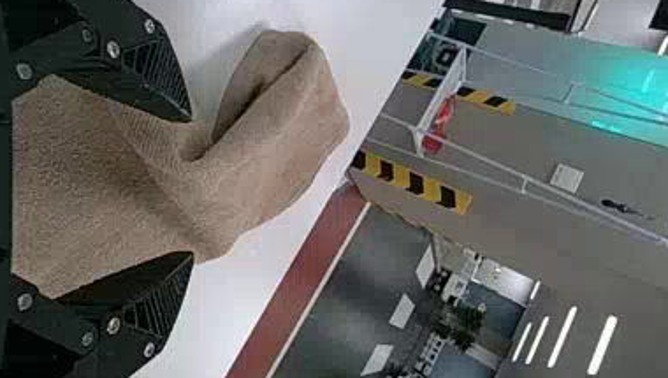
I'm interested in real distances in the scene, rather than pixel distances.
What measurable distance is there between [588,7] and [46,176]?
1033.5cm

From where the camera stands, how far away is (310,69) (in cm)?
31.8

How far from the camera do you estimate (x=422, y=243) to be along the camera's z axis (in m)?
5.895

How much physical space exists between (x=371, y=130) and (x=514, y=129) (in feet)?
2.580

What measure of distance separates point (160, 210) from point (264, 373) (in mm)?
2853

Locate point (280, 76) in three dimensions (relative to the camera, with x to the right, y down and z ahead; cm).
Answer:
(-4.5, -9.3, 31.5)

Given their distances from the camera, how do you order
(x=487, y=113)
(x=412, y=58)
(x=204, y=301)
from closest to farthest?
(x=204, y=301), (x=487, y=113), (x=412, y=58)

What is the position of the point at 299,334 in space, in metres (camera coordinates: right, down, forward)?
(-0.274, 1.164, 3.050)

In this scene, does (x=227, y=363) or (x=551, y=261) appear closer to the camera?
(x=227, y=363)

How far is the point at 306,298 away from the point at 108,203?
107.53 inches

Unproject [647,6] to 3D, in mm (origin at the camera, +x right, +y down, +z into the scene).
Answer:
(6372, -3719, 7708)

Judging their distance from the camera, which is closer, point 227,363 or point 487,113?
point 227,363

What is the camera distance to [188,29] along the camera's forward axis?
25.5 cm

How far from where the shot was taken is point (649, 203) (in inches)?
69.54

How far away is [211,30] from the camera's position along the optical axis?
27.0 centimetres

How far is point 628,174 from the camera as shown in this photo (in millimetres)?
1839

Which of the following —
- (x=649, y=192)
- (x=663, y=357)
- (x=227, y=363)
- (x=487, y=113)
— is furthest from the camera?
(x=663, y=357)

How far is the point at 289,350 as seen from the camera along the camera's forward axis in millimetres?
3010

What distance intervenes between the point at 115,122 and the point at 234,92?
0.096m

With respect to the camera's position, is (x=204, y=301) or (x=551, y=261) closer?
(x=204, y=301)

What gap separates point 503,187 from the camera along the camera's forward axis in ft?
6.079

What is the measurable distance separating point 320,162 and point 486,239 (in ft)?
6.683

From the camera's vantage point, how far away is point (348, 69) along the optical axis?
445 mm
